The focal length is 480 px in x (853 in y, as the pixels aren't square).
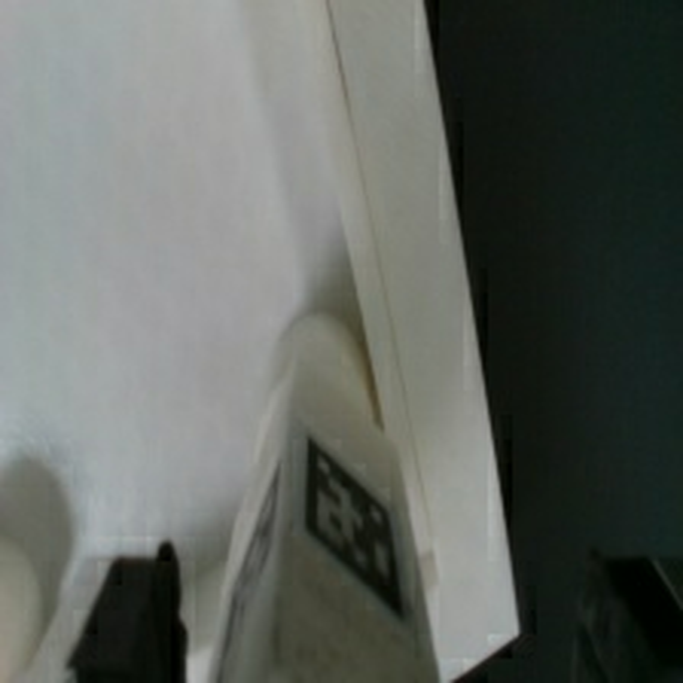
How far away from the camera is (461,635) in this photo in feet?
0.449

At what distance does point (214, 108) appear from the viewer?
0.130m

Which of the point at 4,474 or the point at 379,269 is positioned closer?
the point at 379,269

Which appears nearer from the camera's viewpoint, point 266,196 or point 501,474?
point 266,196

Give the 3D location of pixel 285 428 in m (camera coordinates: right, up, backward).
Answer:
(-0.012, -0.010, -0.093)

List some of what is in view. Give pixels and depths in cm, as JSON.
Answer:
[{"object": "leg", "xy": [330, 535], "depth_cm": 7.9}]

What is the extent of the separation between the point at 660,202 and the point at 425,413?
0.083 m

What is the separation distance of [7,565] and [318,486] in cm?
11.5

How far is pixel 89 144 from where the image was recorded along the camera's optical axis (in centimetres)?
12.9

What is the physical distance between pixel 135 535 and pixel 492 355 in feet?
0.376

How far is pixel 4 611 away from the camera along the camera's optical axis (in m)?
0.143

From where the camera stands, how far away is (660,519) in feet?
0.536

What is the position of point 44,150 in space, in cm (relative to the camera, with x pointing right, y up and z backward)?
(-8.1, 2.8, -12.9)

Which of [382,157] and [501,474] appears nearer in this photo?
[382,157]

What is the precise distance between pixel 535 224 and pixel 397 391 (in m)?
0.054

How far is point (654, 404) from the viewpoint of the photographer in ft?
0.510

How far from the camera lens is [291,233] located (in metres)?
0.136

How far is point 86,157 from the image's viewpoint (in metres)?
0.130
